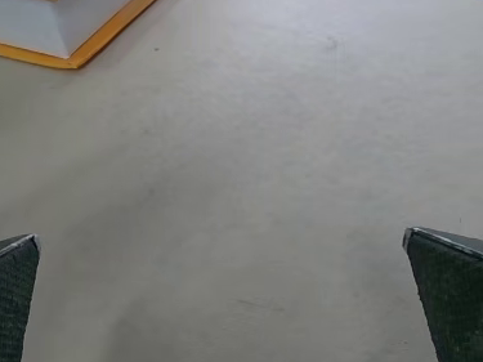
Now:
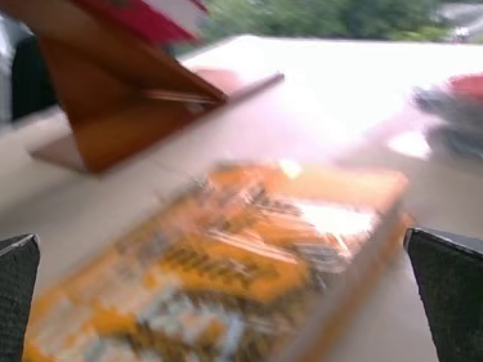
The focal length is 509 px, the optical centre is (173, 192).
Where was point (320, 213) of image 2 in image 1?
out of view
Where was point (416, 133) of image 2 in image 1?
out of view
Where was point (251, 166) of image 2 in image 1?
out of view
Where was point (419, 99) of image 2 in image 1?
out of view
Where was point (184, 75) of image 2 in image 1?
out of view
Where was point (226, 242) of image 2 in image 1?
out of view
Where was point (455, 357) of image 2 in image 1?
on the gripper
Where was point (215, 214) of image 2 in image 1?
out of view
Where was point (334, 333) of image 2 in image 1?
out of view
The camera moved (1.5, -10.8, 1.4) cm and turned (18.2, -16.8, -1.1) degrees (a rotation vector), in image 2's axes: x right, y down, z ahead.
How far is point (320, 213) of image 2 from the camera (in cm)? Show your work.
In image 1: out of view, so can't triangulate
Depth ≈ 27.3 cm
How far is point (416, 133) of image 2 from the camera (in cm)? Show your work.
In image 1: out of view, so can't triangulate
Depth ≈ 38.4 cm
